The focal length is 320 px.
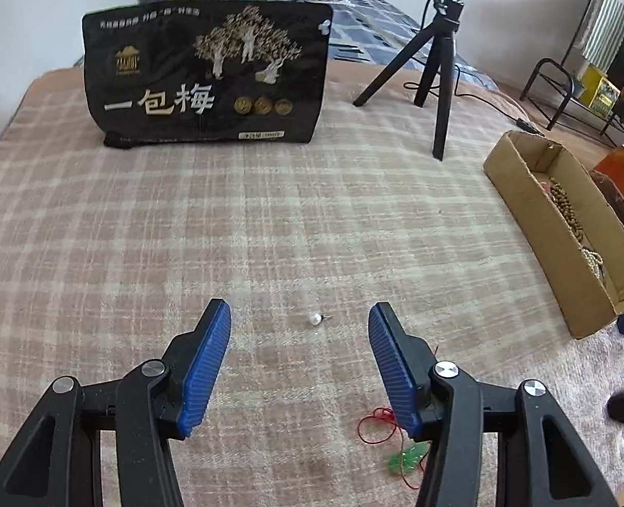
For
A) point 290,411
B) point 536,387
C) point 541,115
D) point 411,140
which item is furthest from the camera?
point 541,115

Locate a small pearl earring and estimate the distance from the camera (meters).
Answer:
(314, 318), 0.216 meters

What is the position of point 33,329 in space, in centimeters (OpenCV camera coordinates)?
(-20.3, 6.3, 16.1)

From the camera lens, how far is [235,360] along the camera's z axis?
0.192 metres

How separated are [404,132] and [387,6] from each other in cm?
112.1

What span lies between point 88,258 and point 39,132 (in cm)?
23.3

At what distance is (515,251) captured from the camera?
0.955 ft

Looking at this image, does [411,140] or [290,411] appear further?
[411,140]

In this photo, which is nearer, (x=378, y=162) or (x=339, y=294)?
(x=339, y=294)

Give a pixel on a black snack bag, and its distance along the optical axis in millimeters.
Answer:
[206, 74], 247 millimeters

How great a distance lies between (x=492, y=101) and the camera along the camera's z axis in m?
0.531

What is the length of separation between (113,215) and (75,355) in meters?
0.122

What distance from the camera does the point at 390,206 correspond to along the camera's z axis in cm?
29.2

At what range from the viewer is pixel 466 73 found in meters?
0.649

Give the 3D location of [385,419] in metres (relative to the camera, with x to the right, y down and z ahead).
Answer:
(0.049, 0.111, 0.186)

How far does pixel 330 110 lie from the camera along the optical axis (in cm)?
37.1

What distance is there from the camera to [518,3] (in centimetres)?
115.3

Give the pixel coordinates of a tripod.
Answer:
(440, 56)

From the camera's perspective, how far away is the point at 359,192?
29.6 cm

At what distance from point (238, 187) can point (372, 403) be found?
20.7cm
